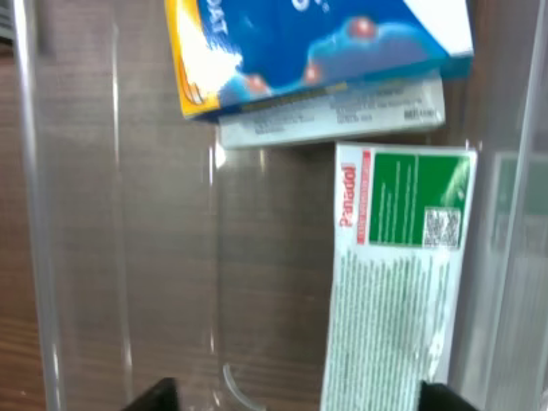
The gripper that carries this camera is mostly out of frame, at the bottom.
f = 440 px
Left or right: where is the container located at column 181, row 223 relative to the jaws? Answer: left
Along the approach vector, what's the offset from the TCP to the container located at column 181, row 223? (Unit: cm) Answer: 12.7
